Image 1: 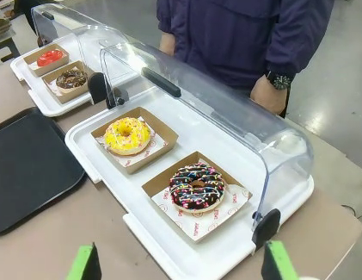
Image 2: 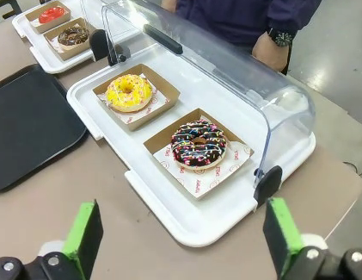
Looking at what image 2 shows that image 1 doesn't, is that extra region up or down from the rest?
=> down
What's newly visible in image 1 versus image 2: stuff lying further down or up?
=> up
